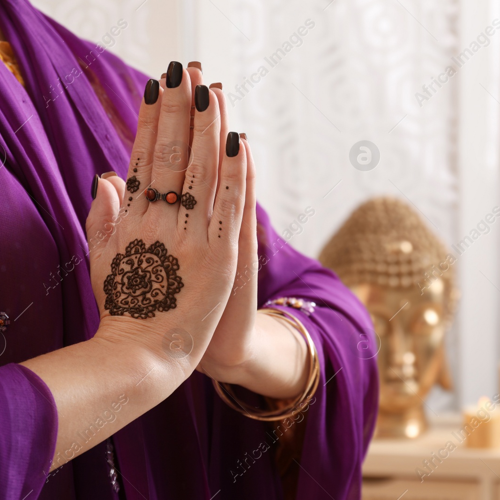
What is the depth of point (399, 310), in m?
2.109
